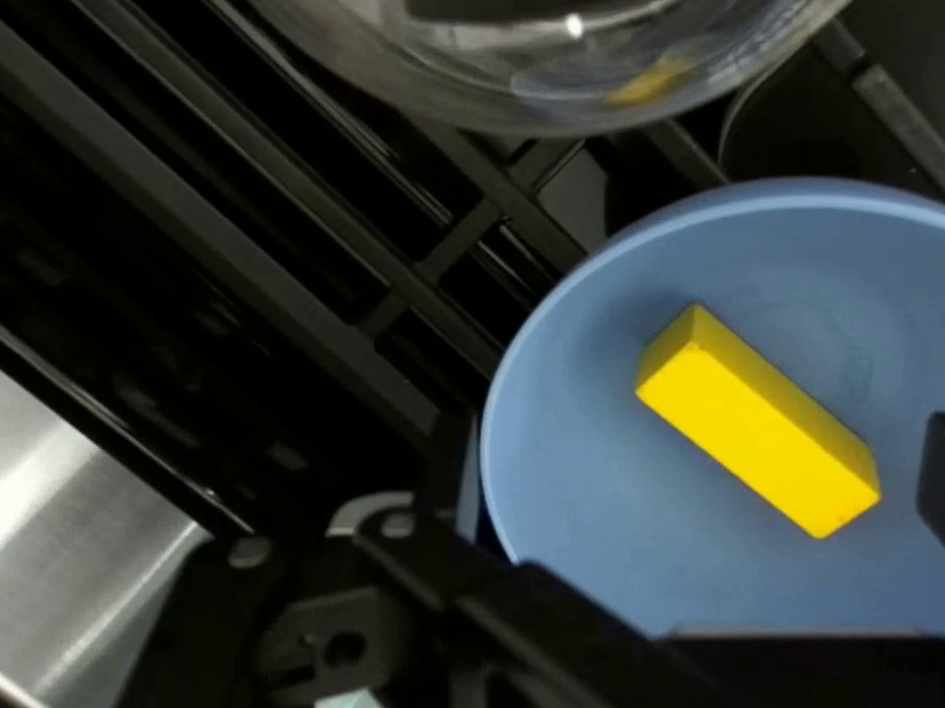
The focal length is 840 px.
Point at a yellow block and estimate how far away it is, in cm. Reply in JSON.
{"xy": [708, 383], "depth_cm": 25.6}
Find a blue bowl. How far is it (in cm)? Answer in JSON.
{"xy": [906, 315], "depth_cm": 25.0}
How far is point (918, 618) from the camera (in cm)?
24.7
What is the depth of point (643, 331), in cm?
27.6
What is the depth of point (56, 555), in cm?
24.4
